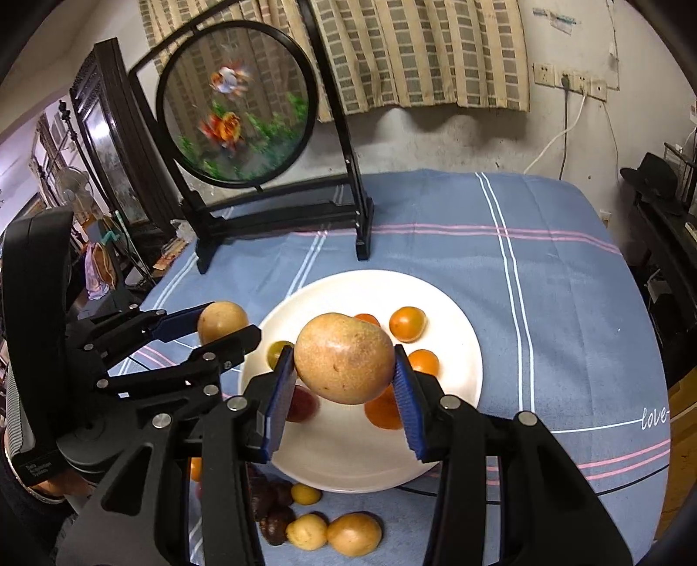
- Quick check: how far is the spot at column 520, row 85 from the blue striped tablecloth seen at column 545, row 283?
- 68 centimetres or so.
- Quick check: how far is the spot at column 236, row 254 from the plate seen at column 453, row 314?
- 42 centimetres or so.
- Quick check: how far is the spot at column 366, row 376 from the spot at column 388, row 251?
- 32 centimetres or so.
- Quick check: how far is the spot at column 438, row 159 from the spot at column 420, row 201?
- 62 centimetres or so.
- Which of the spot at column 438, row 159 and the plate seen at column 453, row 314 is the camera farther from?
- The spot at column 438, row 159 is the farther one.
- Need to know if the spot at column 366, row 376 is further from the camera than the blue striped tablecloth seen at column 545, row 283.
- nope
